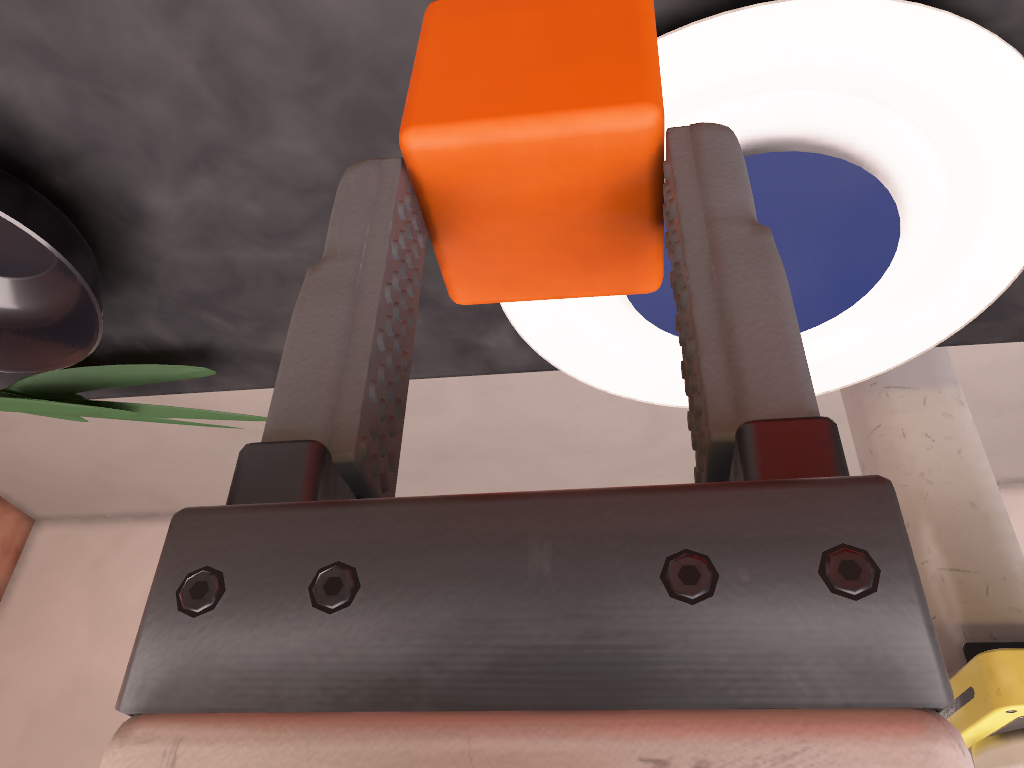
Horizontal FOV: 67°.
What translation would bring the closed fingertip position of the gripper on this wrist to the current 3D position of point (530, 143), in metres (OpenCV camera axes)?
(-0.002, -0.003, -0.012)

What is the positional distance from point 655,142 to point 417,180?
0.121ft

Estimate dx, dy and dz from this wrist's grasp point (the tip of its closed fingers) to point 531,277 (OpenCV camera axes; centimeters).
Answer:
(-0.1, 1.4, 1.2)

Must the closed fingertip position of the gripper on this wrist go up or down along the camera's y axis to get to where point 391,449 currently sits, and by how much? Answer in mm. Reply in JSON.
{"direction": "down", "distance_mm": 42}

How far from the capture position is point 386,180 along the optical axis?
0.390 feet

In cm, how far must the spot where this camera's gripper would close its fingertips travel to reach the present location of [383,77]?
27.5

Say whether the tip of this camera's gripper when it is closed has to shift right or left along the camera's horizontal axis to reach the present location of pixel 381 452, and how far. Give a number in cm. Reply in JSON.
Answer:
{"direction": "left", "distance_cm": 2.1}

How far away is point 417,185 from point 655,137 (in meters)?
0.04

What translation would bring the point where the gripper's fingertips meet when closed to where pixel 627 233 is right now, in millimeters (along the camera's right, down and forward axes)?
(15, 8, 2)

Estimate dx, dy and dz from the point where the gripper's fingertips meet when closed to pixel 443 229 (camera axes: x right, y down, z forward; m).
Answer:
(-0.016, 0.007, 0.003)

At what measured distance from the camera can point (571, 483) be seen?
2.34 metres

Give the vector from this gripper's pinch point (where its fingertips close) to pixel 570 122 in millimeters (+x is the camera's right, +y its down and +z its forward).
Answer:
(4, -5, -14)

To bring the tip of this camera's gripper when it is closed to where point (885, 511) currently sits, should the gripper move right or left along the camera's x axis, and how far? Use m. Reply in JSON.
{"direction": "right", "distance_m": 0.028}

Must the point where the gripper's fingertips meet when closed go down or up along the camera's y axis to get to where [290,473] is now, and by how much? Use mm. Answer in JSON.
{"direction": "down", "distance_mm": 43}

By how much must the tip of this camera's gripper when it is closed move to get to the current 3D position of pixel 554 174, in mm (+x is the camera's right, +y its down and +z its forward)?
(2, 1, -7)

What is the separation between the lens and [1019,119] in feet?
1.18

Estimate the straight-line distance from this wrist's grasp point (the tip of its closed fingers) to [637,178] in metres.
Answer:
0.02

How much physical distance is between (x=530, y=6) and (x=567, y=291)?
0.05 metres

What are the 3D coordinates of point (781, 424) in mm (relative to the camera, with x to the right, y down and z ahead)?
(29, 4, 83)

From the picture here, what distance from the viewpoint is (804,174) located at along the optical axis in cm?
38.4
